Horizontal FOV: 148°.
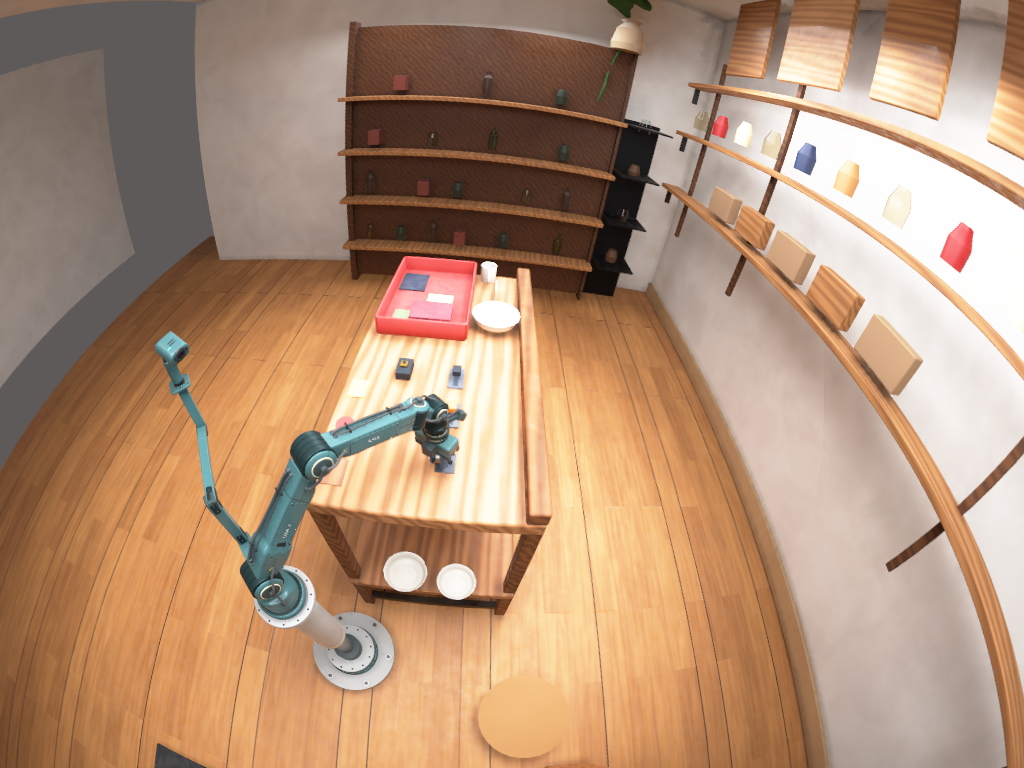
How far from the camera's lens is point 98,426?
188.5 centimetres

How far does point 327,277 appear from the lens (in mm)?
3705

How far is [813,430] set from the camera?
179.3 cm

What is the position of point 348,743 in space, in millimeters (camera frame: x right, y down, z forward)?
(-692, 1522, 1090)

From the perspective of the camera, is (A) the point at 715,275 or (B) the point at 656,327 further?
(B) the point at 656,327

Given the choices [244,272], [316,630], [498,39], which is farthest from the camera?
[244,272]

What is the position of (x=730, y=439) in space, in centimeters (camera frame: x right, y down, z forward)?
(158.9, 40.4, 257.5)

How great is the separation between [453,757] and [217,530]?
1670 mm

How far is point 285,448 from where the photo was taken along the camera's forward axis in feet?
7.124

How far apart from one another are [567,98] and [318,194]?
103.37 inches

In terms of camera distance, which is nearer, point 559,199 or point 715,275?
point 715,275

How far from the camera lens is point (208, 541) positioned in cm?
161.5

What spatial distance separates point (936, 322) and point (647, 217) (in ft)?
10.303

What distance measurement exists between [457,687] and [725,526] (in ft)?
5.997

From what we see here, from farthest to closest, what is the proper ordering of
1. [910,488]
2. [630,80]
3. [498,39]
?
[630,80] → [498,39] → [910,488]

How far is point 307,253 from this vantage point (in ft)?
12.870

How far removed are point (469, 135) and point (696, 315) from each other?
2.506 metres

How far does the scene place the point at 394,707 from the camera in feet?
4.148

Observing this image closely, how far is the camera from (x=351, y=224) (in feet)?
10.853

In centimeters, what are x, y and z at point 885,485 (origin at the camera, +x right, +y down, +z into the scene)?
(174.5, 47.4, 123.1)

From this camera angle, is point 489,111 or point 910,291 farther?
point 489,111

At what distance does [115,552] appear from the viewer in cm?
134.4

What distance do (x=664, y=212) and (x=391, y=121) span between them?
9.207ft
